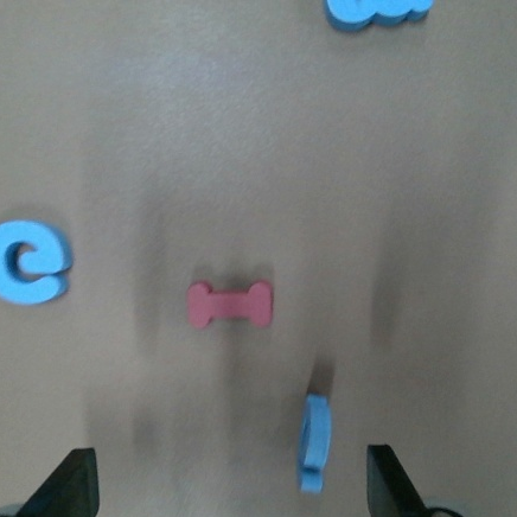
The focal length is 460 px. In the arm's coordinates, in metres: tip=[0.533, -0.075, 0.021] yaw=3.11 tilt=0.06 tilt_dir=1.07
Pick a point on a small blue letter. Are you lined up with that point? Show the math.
Small blue letter: at (313, 444)
Where the gripper would land: (238, 419)
Error right in the image: about 0.029 m
Error up in the image: about 0.000 m
Image right, in the arm's axes = (cos(yaw), sin(yaw)) = (cos(3.11), sin(3.11)) = (-1.000, 0.032)
Image up, in the arm's axes = (-sin(yaw), cos(yaw)) = (-0.032, -1.000)
Move = error right * image right + error up * image up = 0.029 * (-1.000, 0.032) + 0.000 * (-0.032, -1.000) = (-0.029, 0.001) m
New position = tip + move = (0.533, -0.075) + (-0.029, 0.001) = (0.504, -0.074) m
Distance to move = sqrt((-0.029)^2 + 0.001^2) = 0.029 m
Lined up (within 0.02 m)? 0.029 >= 0.02, so no
